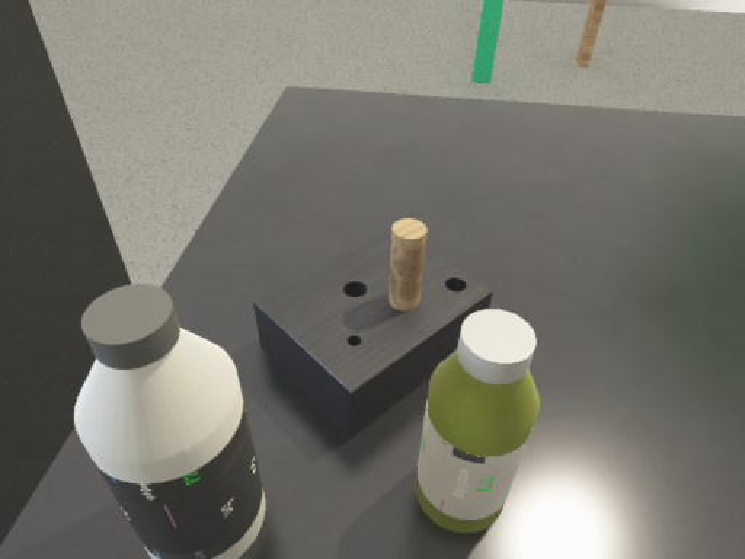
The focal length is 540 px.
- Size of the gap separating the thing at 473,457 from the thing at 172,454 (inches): 3.2
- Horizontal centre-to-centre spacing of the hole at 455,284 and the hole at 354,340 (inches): 3.3
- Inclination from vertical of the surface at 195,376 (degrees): 32
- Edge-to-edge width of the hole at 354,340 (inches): 0.3
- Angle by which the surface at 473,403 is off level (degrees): 65
